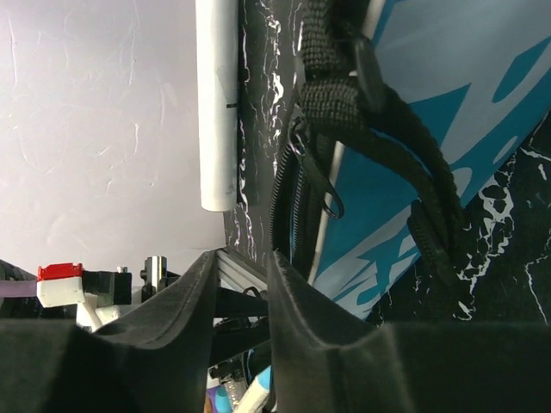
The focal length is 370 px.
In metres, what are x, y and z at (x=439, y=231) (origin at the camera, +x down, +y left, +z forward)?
(0.007, -0.047, 0.112)

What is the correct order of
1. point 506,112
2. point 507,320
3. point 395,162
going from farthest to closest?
point 507,320, point 506,112, point 395,162

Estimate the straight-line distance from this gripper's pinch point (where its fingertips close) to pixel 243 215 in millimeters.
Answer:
543

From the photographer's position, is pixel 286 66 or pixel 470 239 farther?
pixel 286 66

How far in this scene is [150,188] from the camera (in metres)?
0.738

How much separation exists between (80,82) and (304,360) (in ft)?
2.371

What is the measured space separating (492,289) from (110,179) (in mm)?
636

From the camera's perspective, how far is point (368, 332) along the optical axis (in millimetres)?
73

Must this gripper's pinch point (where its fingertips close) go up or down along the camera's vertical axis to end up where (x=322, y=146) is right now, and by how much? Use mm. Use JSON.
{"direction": "up", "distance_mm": 38}

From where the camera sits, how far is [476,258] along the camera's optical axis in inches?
12.36

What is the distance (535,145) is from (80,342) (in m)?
0.307

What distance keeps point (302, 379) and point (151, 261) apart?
0.187 metres

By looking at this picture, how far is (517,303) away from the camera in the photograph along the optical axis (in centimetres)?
29.2

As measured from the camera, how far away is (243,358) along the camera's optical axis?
47.5cm

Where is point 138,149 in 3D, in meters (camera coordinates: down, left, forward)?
(-0.113, 0.271, 0.713)

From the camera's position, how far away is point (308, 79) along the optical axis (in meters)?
0.083

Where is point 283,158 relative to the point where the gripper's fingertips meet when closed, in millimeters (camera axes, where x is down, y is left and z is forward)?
(-36, -16, -33)

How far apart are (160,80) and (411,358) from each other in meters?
0.767

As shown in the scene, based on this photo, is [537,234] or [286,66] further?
[286,66]

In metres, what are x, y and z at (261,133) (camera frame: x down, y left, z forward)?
(-0.113, 0.023, 0.580)

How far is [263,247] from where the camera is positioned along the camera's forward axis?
64.0 centimetres

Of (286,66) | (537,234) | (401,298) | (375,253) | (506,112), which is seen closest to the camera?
(506,112)

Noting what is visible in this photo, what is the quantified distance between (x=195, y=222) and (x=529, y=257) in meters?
0.634

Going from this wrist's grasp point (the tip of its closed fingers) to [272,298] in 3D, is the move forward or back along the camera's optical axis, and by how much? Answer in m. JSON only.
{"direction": "back", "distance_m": 0.030}

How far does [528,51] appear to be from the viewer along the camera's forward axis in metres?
0.122

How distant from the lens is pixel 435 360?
0.108 ft

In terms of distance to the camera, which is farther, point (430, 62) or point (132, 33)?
point (132, 33)
